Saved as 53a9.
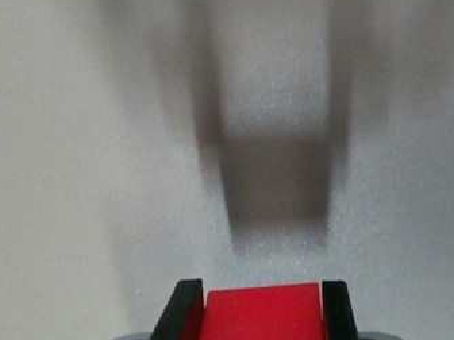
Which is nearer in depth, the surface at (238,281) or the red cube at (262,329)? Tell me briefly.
I'd say the red cube at (262,329).
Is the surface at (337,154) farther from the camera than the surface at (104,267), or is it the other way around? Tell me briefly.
The surface at (104,267) sits farther back.
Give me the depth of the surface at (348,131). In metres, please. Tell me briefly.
The depth is 0.172 meters.
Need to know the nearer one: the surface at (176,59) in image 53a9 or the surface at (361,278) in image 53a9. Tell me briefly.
It's the surface at (176,59) in image 53a9.
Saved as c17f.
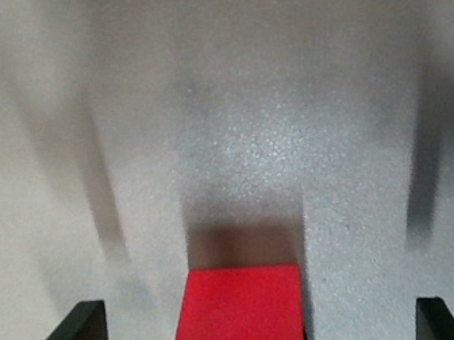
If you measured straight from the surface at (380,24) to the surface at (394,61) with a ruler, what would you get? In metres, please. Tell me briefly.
roughly 0.010 meters
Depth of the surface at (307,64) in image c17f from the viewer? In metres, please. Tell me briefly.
0.130 meters, roughly.
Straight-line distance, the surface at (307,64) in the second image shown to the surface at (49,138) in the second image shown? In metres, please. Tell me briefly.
It comes to 0.073 meters.
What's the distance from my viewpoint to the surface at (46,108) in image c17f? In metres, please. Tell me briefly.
The depth is 0.144 meters.
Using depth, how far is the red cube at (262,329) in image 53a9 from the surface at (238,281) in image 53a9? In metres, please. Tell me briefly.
Looks like 0.062 meters.
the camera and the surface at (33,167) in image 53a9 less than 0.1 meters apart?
No.
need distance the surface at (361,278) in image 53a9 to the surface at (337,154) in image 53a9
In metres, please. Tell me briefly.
Roughly 0.056 meters.
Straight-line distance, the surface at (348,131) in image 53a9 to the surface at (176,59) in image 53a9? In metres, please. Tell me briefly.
roughly 0.061 meters
